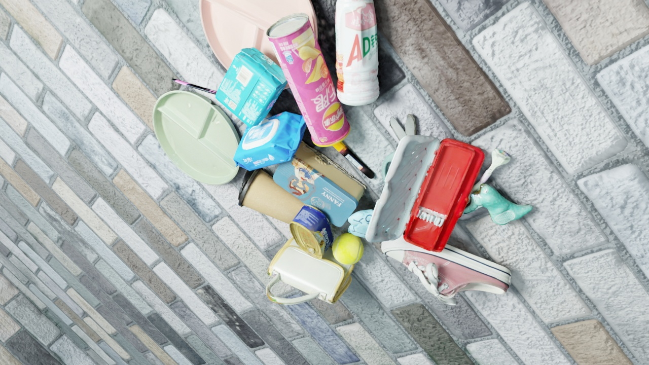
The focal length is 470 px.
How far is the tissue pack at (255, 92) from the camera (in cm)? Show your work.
Edge pixels: (269, 57), (233, 114)
Real size parallel to the image plane: about 11.8 cm
Size in the image = sqrt((269 - 233)^2 + (114 - 57)^2) = 67 px
Depth = focal length * real size / size in the image = 470 * 11.8 / 67 = 82.8 cm
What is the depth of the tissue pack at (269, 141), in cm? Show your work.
Edge pixels: (234, 156), (306, 128)
Real size parallel to the image plane: about 14.4 cm
Size in the image = sqrt((306 - 234)^2 + (156 - 128)^2) = 77 px
Depth = focal length * real size / size in the image = 470 * 14.4 / 77 = 87.9 cm
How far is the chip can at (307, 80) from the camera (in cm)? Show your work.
Edge pixels: (284, 17), (336, 144)
Real size parallel to the image plane: about 22.1 cm
Size in the image = sqrt((336 - 284)^2 + (144 - 17)^2) = 137 px
Depth = focal length * real size / size in the image = 470 * 22.1 / 137 = 75.8 cm
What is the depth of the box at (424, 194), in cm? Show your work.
Edge pixels: (449, 138), (411, 244)
Real size parallel to the image plane: about 18.5 cm
Size in the image = sqrt((449 - 411)^2 + (244 - 138)^2) = 113 px
Depth = focal length * real size / size in the image = 470 * 18.5 / 113 = 76.9 cm
